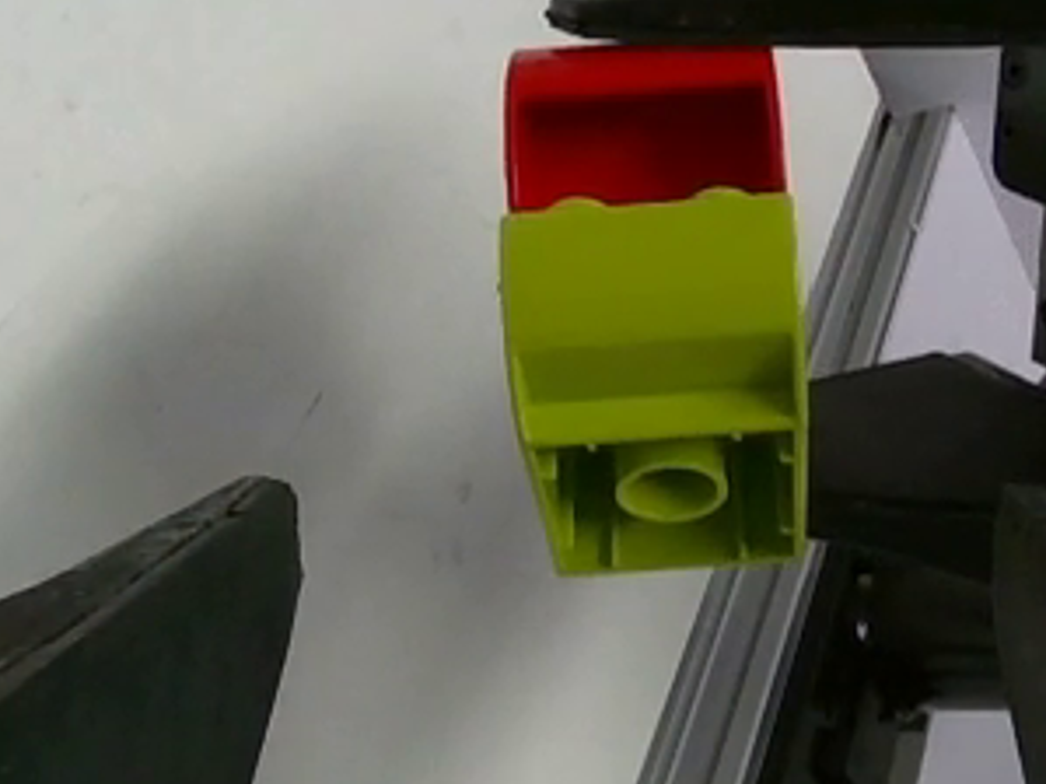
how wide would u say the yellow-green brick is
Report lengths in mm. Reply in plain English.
Just about 31 mm.

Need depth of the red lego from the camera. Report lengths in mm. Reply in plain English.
Roughly 162 mm.

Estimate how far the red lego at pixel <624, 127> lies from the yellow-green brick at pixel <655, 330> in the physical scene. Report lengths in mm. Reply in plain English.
Looks like 30 mm.

